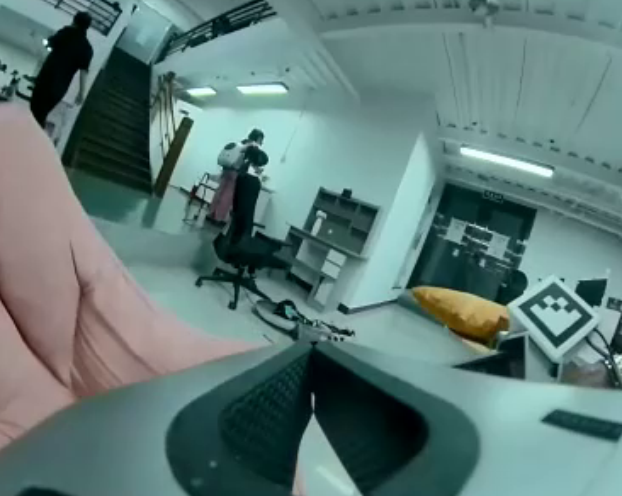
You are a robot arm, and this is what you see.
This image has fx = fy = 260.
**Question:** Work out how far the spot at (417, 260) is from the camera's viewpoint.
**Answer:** 5.06 m

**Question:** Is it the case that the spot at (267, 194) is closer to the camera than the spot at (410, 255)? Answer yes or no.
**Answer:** yes

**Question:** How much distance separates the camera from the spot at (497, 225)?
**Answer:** 4.30 m

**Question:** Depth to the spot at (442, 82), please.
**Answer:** 2.37 m

